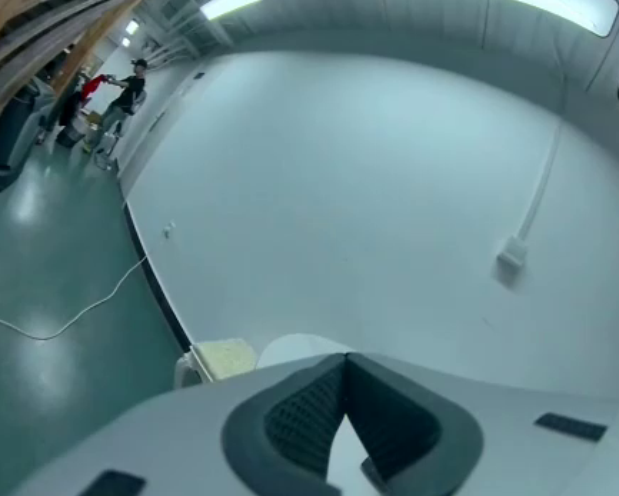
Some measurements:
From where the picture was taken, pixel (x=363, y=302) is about 78 centimeters away.
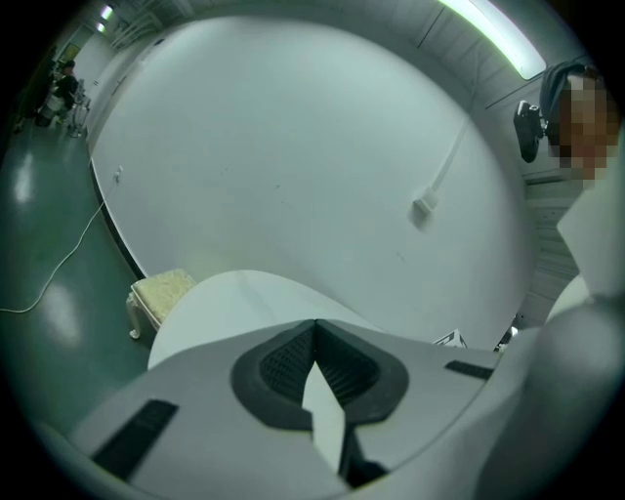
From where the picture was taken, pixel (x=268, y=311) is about 26 centimeters away.
